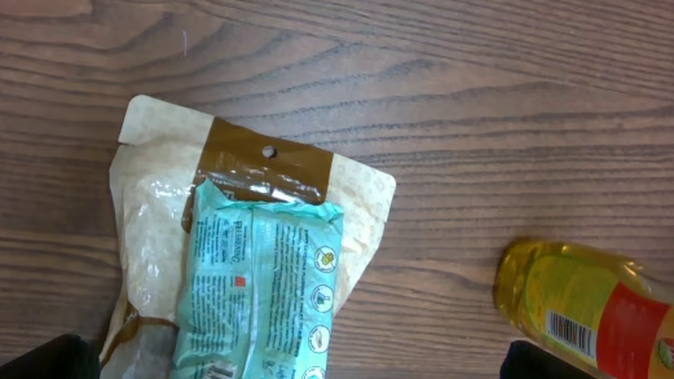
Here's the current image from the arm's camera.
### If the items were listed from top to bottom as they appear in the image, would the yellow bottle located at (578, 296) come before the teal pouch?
yes

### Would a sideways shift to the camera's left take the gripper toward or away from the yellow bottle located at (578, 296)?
away from

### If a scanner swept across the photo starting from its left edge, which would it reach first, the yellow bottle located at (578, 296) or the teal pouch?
the teal pouch

